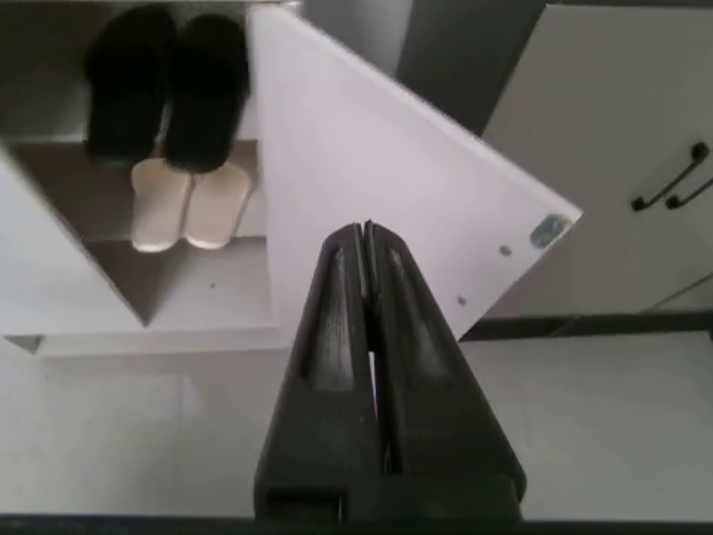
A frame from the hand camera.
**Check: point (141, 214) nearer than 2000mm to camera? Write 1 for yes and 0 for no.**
1

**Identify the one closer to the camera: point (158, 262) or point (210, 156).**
Point (210, 156)

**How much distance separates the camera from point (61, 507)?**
868mm

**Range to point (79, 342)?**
1007mm

